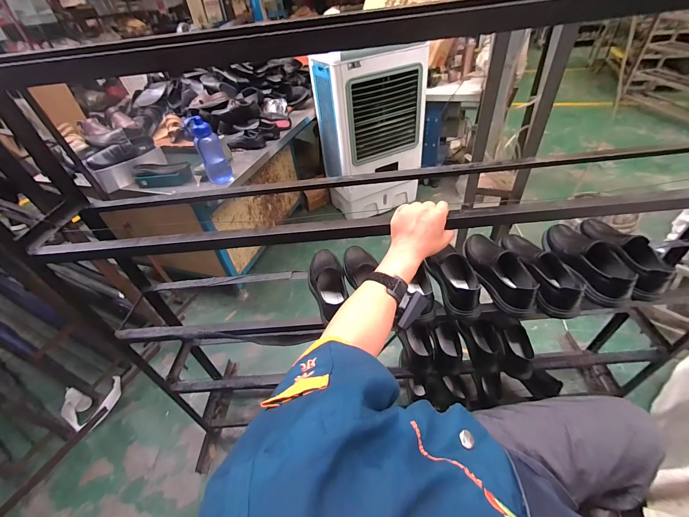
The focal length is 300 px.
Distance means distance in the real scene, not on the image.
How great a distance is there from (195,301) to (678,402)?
217.5cm

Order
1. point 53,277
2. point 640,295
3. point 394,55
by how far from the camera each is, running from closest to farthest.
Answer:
point 640,295 < point 53,277 < point 394,55

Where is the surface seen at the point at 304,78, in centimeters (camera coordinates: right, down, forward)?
(-28.5, -129.1, 215.3)

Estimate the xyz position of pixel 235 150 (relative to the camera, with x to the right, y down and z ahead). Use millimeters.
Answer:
(-553, -548, 1527)

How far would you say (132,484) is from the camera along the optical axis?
1.10m

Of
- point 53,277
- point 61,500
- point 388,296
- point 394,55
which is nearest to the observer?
point 388,296

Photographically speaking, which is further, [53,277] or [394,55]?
[394,55]

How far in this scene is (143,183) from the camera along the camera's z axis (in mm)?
1362

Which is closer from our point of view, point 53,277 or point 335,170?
point 53,277

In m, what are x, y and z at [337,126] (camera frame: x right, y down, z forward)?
(-0.038, -0.772, 1.759)

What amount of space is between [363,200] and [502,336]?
54.35 inches

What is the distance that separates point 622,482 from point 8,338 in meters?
1.85

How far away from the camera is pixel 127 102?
5.930ft

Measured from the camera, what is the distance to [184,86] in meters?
1.77

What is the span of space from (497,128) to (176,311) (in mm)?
2221

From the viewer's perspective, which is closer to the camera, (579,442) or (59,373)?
(579,442)

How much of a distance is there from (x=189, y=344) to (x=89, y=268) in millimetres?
873

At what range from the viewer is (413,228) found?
524mm

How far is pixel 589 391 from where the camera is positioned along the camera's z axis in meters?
1.26

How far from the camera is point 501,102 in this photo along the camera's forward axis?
1.82m

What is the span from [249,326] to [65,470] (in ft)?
3.59

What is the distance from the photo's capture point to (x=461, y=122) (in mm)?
2339

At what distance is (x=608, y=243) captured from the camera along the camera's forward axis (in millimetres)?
758
